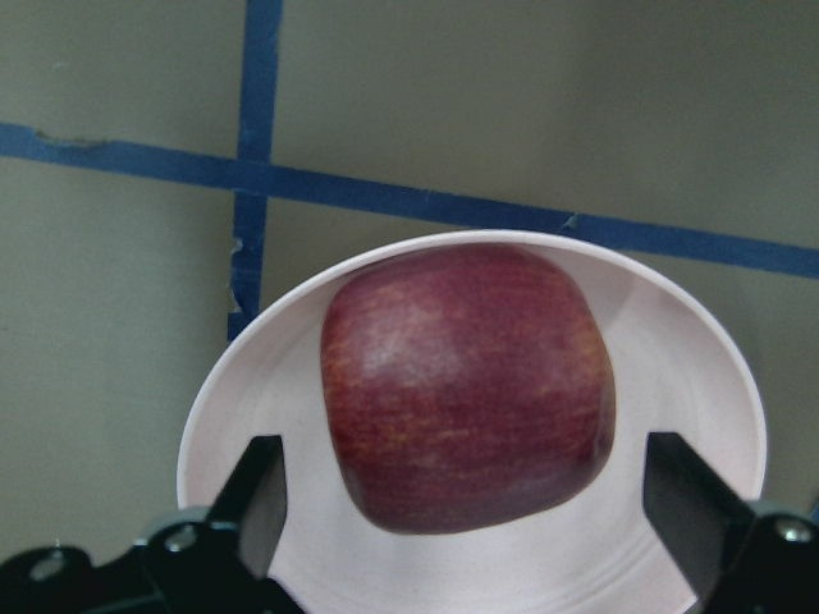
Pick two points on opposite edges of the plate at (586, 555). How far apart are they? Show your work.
Actual size ≈ 18.3 cm
Edge pixels: (187, 422), (763, 422)
Size in pixels = 763 − 187 = 576 px
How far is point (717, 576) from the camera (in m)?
0.10
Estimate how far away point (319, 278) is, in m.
0.17
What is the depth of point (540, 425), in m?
0.13
